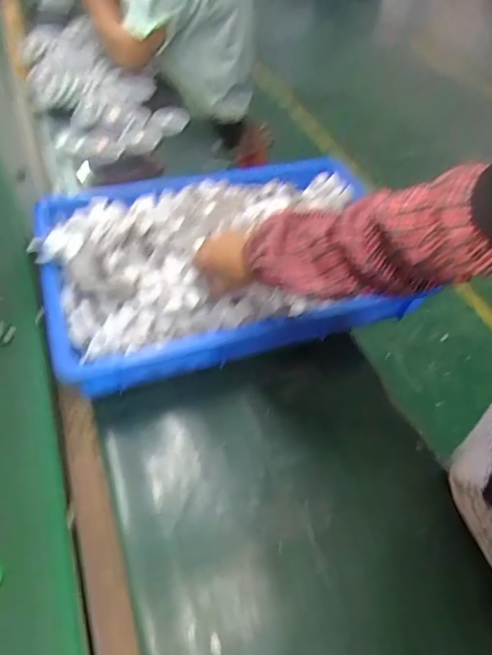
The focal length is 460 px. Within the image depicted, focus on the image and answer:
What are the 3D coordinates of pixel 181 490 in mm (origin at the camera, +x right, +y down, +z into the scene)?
(-75, 189, 528)

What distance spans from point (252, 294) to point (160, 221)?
0.182 m

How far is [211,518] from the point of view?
1.695 ft

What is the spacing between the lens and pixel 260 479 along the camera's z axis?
1.800 feet

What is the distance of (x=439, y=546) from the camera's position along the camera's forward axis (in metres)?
0.523

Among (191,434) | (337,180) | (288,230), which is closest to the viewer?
(288,230)

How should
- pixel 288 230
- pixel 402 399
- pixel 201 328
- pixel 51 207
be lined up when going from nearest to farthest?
pixel 288 230 → pixel 201 328 → pixel 51 207 → pixel 402 399

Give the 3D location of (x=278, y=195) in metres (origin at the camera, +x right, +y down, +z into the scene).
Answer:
(0.053, -0.219, 0.753)

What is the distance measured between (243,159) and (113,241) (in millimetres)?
875

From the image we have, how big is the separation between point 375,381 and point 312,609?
29.1cm

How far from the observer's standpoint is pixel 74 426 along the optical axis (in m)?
0.559

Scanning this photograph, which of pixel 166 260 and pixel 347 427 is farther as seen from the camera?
pixel 166 260

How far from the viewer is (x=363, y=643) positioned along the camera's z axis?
0.465m

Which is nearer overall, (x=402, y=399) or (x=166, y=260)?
(x=166, y=260)

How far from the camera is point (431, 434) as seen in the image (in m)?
1.499

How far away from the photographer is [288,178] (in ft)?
2.704

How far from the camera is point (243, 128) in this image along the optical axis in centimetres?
130.0

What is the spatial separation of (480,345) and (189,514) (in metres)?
1.387

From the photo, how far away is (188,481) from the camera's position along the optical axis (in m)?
0.536

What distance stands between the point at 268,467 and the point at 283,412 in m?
0.081

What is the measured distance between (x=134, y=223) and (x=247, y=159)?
34.25 inches

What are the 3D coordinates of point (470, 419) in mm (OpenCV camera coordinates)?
(752, 306, 1523)
